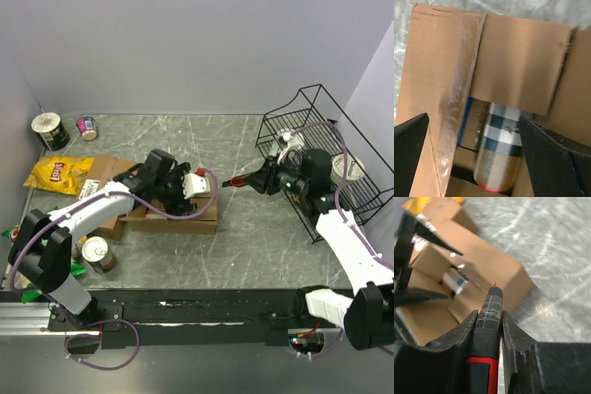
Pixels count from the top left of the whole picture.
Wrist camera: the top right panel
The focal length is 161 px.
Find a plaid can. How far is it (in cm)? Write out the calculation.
Location: (498, 160)
Edge pixels: (481, 144), (520, 153)
Apparent span = sqrt((520 - 481)**2 + (153 - 144)**2) = 40 px
Actual span ~ 5.6 cm
Distance = focal length * actual span / apparent span = 161 * 5.6 / 40 = 22.5 cm
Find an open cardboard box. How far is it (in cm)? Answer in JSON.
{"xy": [521, 61], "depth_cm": 14.6}
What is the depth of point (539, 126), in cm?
11.2
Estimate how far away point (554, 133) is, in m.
0.099
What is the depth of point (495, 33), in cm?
14.7
